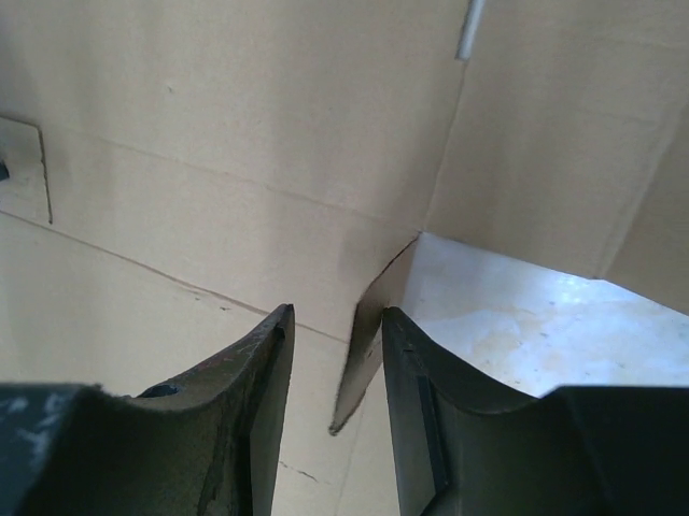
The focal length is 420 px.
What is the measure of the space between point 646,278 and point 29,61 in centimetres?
27.7

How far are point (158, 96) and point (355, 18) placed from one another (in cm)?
9.3

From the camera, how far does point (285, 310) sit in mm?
138

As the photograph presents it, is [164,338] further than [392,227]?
Yes

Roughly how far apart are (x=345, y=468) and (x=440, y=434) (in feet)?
0.59

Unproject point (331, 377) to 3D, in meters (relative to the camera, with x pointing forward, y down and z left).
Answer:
(0.202, 0.056, 0.006)

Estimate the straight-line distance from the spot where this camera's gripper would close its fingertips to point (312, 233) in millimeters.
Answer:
44

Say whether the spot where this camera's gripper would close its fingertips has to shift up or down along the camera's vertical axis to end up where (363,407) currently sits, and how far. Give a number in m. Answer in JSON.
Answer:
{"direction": "down", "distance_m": 0.050}

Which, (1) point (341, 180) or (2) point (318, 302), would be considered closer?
(1) point (341, 180)

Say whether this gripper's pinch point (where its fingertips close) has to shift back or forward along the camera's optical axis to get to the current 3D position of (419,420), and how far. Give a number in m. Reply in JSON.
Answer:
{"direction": "back", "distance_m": 0.070}

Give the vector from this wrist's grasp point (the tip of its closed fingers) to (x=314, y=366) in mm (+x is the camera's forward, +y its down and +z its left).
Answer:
(55, 30, 11)

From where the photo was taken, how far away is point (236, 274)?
0.657 ft

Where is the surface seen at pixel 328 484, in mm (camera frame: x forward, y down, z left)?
(232, 123, 9)

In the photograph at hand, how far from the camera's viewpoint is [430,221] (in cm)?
15.9

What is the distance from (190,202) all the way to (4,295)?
183 millimetres

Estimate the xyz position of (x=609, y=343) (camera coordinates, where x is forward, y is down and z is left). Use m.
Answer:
(0.151, 0.030, -0.096)

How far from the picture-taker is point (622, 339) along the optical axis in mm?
149

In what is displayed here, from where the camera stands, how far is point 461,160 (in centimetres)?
14.7

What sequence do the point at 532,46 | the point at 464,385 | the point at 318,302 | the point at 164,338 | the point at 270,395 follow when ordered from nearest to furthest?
1. the point at 464,385
2. the point at 270,395
3. the point at 532,46
4. the point at 318,302
5. the point at 164,338

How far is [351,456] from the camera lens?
0.22m

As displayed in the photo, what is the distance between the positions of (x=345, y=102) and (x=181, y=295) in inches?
5.16

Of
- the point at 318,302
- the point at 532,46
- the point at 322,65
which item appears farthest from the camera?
the point at 318,302

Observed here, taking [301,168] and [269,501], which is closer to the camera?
[269,501]

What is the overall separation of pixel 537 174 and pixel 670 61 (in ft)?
0.15

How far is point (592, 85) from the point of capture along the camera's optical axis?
126 millimetres

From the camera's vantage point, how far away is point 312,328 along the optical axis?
196 millimetres

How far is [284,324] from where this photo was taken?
0.13m
